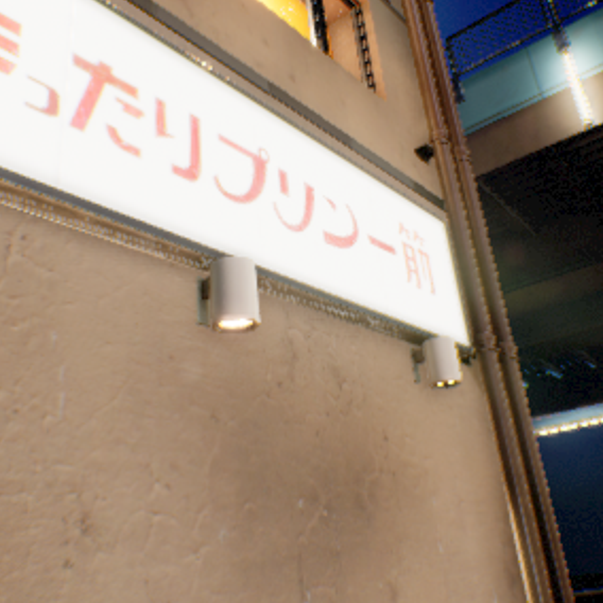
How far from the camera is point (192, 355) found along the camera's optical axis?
4.19m

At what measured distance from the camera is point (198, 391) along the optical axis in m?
4.15

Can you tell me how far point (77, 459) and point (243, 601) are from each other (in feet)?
4.26

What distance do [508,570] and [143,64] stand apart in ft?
18.0

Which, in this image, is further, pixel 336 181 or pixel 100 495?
pixel 336 181

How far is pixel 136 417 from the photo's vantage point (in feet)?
12.3

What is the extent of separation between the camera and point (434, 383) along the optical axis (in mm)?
6020

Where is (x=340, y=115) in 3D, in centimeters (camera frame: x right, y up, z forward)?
(41, 191, 673)

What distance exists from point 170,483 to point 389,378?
8.50 feet

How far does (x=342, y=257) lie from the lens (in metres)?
5.46

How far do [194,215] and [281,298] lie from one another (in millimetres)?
1055

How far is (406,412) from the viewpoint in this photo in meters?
5.97

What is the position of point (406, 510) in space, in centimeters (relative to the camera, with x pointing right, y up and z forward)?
(84, -161, 551)

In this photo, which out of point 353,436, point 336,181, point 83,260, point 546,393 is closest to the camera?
point 83,260

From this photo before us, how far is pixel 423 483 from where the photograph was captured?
19.2ft

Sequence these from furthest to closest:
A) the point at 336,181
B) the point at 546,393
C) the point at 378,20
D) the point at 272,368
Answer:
the point at 546,393
the point at 378,20
the point at 336,181
the point at 272,368

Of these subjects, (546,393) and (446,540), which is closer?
(446,540)

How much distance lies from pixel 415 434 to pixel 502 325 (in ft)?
6.97

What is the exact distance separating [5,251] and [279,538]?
2.33m

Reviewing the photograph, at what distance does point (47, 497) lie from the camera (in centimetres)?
324

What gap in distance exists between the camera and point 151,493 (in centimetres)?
369

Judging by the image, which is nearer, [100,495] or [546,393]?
[100,495]

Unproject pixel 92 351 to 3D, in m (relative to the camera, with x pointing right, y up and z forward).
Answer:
(-1.09, -0.24, 3.64)
